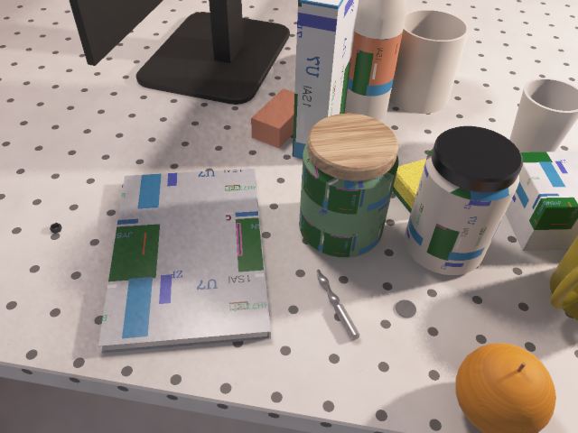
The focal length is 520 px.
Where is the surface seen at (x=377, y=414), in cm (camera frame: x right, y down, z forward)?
(7.0, 15.5, 40.4)

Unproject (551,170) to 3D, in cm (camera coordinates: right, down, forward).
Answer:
(25.9, -4.5, 51.1)

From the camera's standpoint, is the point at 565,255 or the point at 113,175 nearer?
the point at 565,255

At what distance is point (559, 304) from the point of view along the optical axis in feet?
1.423

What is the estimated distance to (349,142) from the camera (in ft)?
1.469

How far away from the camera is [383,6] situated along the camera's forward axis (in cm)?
55.6

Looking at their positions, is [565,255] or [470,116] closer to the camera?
[565,255]

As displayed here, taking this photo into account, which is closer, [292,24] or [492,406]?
[492,406]

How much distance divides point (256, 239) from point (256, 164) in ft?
0.412

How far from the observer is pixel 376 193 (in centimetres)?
44.6

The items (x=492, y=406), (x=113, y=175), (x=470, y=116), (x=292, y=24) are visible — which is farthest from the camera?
(x=292, y=24)

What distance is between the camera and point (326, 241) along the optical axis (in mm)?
491

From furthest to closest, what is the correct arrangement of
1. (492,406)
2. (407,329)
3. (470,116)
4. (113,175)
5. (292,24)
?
(292,24) > (470,116) > (113,175) > (407,329) > (492,406)

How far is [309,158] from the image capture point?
1.495 ft

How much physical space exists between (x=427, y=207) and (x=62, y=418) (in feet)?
3.199

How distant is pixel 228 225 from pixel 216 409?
178 mm

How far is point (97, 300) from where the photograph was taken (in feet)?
1.541

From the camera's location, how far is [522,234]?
520 millimetres

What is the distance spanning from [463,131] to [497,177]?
60mm

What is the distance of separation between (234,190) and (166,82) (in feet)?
0.770

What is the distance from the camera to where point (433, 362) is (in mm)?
436

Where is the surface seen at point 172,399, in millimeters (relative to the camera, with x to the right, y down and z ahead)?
(-95, 148, 419)

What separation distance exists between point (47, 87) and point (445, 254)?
1.843 ft
